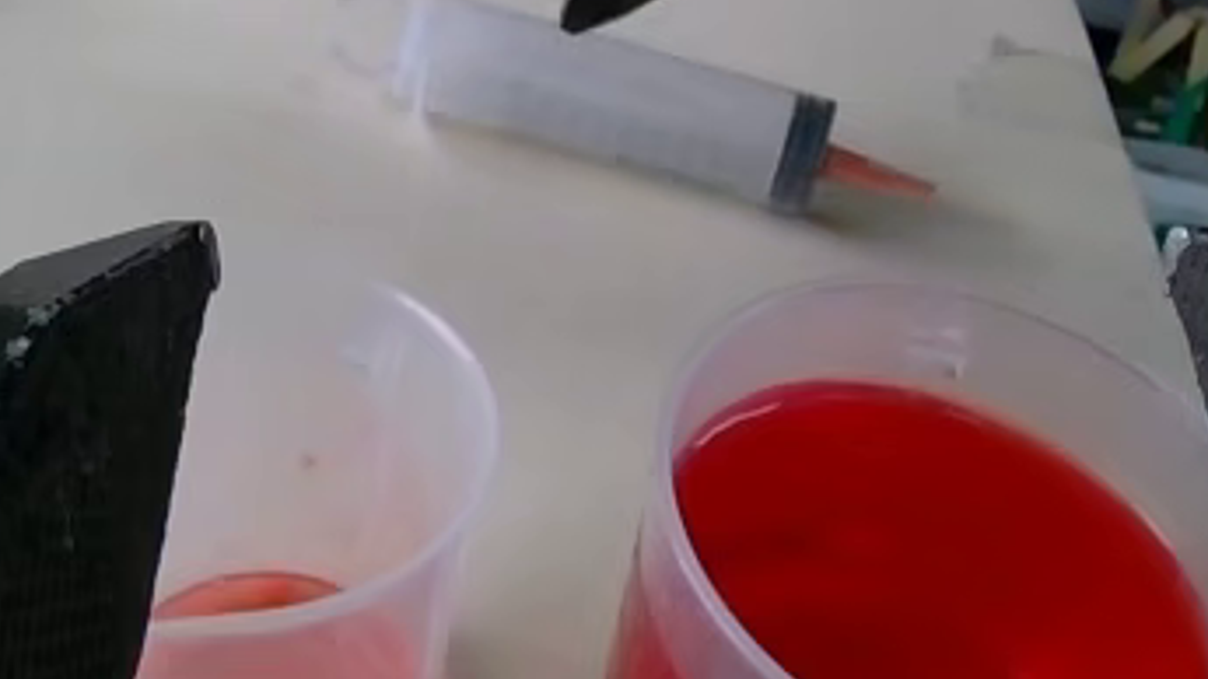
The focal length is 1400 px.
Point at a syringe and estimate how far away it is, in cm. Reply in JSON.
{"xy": [477, 64], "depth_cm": 41.2}
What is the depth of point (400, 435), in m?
0.243
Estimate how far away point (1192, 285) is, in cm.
9.4
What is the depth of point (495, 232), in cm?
38.7
